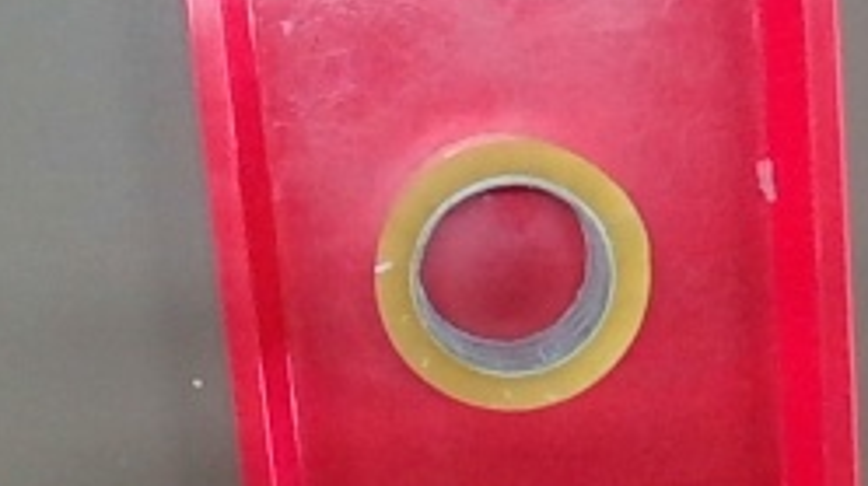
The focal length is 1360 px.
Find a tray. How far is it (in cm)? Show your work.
Location: (348, 456)
Edge pixels: (213, 257), (844, 197)
Size in pixels = √((844 − 213)² + (257 − 197)²) = 634 px
Physical size ≈ 26.6 cm
Depth = focal length × physical size ÷ size in pixels = 1360 × 26.6 ÷ 634 = 57.1 cm
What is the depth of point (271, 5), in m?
0.582
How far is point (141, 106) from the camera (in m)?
0.591
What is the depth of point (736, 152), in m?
0.590
